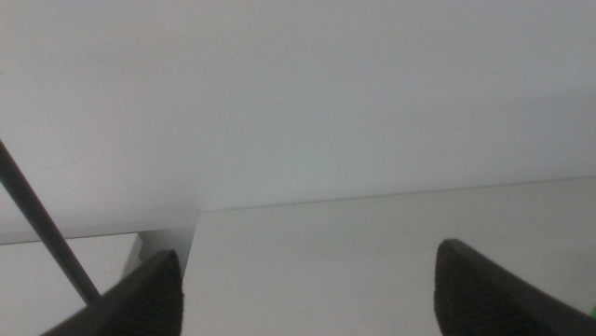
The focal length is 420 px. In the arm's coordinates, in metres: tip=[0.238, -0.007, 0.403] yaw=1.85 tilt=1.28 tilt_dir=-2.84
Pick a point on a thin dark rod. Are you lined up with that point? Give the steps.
Thin dark rod: pixel (13, 180)
Where the gripper would land if lowered vertically: below the picture
Error right in the picture ≈ -0.262 m
Error up in the picture ≈ 0.212 m
Picture right, in the arm's axes = (cos(yaw), sin(yaw)) = (cos(1.85), sin(1.85)) = (-0.276, 0.961)
Picture up, in the arm's axes = (-sin(yaw), cos(yaw)) = (-0.961, -0.276)
Move = error right × picture right + error up × picture up = -0.262 × (-0.276, 0.961) + 0.212 × (-0.961, -0.276) = (-0.131, -0.310) m
Target = tip + move = (0.238, -0.007) + (-0.131, -0.310) = (0.107, -0.317) m
Distance to move = √((-0.131)² + (-0.310)²) = 0.337 m
Lined up (within 0.02 m)? 0.337 ≥ 0.02, so no
